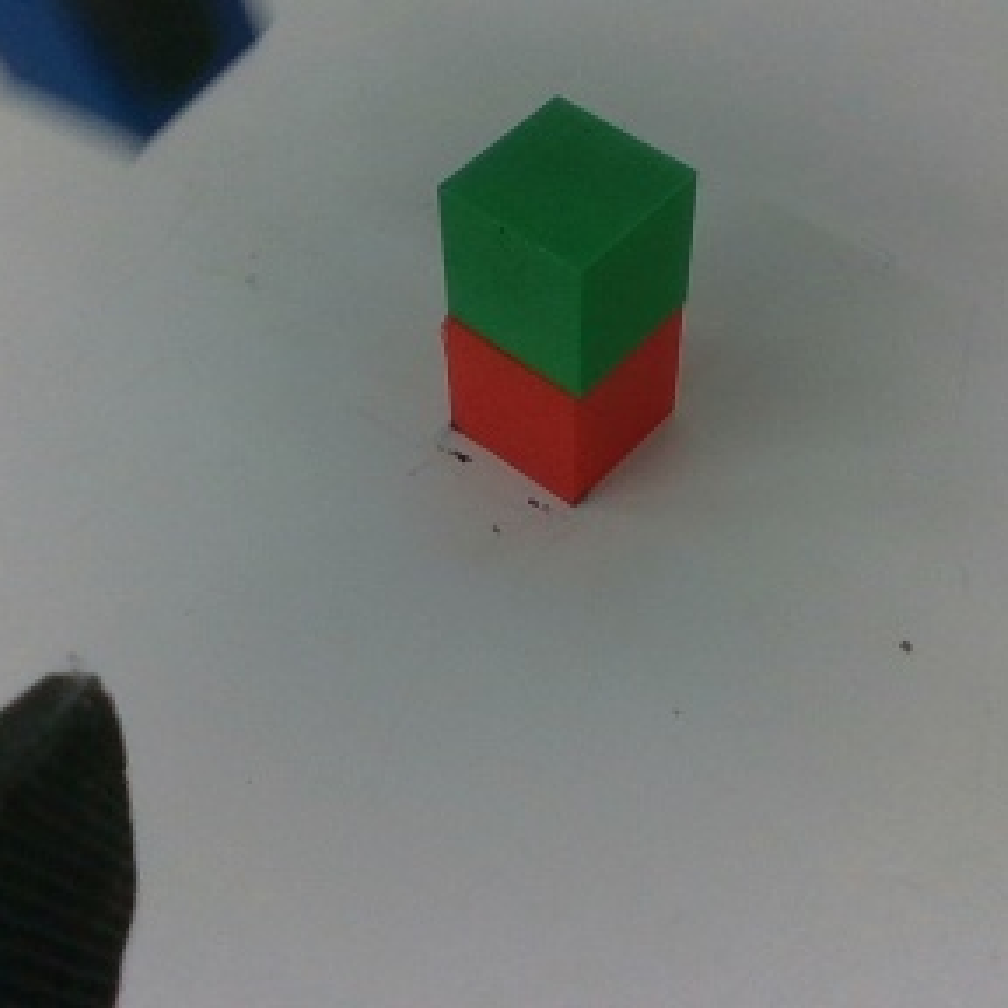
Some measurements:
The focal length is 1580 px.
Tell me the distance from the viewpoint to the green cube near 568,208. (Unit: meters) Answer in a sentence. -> The green cube near 568,208 appears at a camera distance of 0.407 meters.
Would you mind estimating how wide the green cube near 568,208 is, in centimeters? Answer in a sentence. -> The breadth of the green cube near 568,208 is about 7.2 centimeters.
